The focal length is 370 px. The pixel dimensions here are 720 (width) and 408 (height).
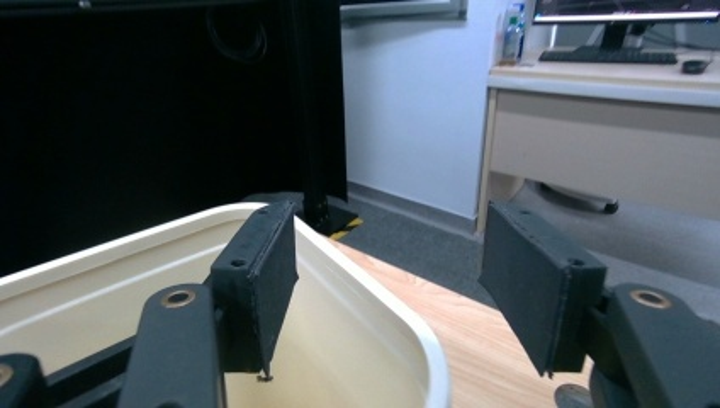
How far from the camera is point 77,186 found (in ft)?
3.893

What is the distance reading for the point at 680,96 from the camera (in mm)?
1053

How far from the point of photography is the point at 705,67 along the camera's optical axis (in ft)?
3.599

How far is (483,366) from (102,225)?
1344mm

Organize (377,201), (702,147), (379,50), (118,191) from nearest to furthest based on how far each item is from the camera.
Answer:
(702,147) < (118,191) < (379,50) < (377,201)

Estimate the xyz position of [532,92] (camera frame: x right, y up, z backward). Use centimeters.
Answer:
(62.4, 39.9, -132.1)

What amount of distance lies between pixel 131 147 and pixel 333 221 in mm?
912

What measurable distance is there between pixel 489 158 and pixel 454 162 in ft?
0.503

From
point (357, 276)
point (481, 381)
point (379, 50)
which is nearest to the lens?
point (357, 276)

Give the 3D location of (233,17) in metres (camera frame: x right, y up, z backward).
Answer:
(-0.481, 0.714, -1.410)

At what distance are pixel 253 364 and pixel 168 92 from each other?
58.06 inches

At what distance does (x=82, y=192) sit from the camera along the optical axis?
1203mm

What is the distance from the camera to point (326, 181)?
5.964 ft

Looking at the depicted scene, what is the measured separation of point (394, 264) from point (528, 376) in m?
1.133

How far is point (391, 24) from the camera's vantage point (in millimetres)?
1522

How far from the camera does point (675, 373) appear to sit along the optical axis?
0.049m

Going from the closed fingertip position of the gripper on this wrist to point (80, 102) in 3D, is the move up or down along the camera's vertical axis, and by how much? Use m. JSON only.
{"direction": "up", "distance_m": 0.316}

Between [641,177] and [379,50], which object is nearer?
[641,177]

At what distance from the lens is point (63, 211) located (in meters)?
1.178

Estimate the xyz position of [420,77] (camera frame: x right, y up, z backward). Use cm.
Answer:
(25.8, 53.0, -154.7)

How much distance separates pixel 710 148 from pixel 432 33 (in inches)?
37.99

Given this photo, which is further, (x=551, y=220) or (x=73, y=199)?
(x=551, y=220)

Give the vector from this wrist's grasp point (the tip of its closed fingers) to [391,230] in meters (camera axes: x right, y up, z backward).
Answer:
(0.149, -0.122, -1.672)

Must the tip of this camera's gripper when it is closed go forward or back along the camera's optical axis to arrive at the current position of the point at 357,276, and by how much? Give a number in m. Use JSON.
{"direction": "forward", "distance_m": 0.047}

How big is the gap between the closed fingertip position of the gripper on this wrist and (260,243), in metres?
0.046

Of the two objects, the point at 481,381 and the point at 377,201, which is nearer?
the point at 481,381

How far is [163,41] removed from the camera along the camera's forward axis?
1.252 meters
